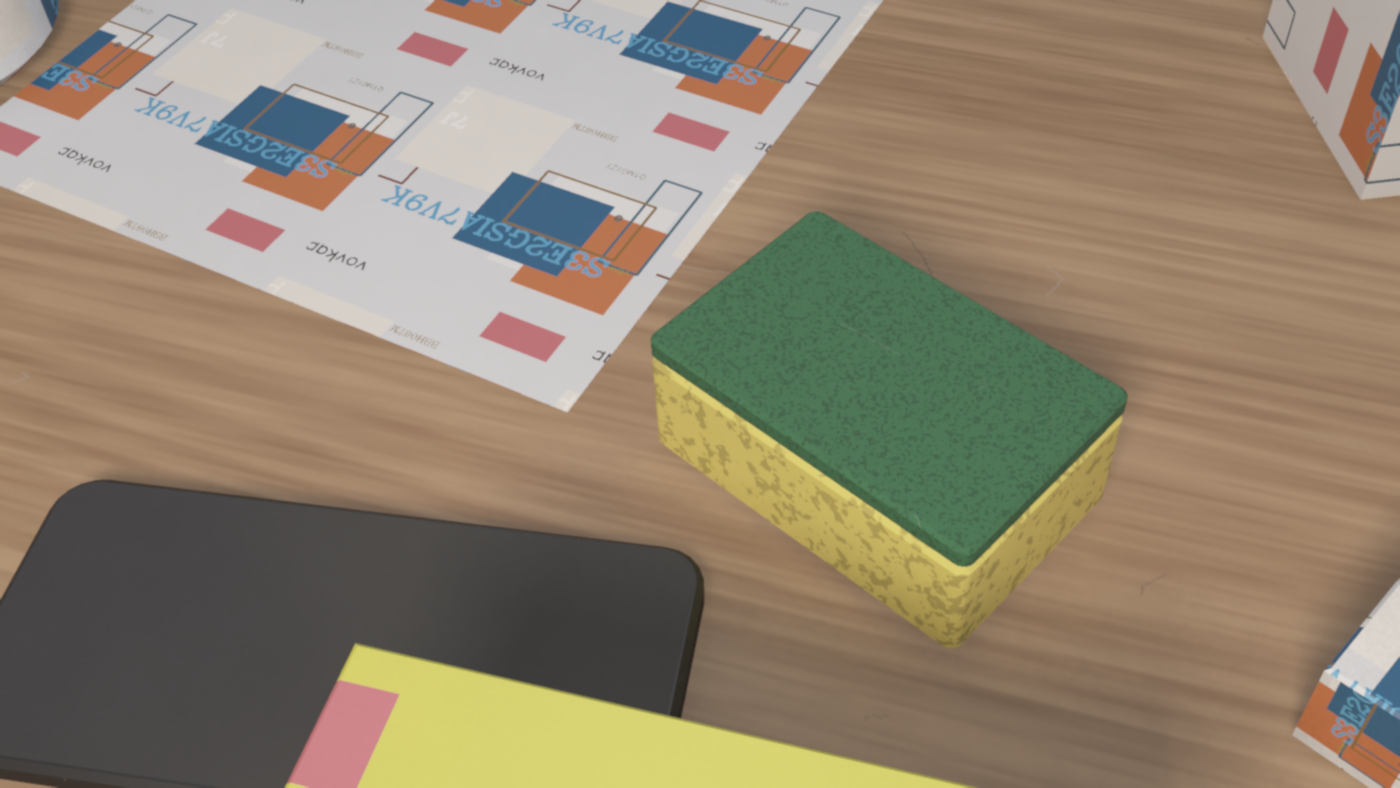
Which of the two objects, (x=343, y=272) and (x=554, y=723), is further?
(x=343, y=272)

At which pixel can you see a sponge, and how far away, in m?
[886,422], 0.325 m

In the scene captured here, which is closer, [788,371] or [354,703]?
[354,703]

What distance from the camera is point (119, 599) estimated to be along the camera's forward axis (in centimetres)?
33.6

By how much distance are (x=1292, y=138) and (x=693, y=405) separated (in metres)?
0.20

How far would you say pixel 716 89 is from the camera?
45.6 cm

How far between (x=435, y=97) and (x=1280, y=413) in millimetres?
247

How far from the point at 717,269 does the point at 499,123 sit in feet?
0.28

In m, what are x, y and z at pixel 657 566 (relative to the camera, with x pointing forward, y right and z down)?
(0.337, -0.009, 0.037)

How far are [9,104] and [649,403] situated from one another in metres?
0.23

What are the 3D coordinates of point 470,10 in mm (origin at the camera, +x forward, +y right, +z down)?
(486, -70, -118)

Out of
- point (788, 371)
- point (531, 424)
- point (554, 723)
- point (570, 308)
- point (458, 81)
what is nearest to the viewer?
point (554, 723)

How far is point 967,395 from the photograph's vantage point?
32.9cm

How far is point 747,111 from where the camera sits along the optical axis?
44.9 centimetres

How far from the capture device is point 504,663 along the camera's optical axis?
32.3 centimetres

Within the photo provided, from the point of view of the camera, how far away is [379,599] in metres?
0.33

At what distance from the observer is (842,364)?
336mm

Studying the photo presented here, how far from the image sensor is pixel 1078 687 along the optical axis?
1.063ft
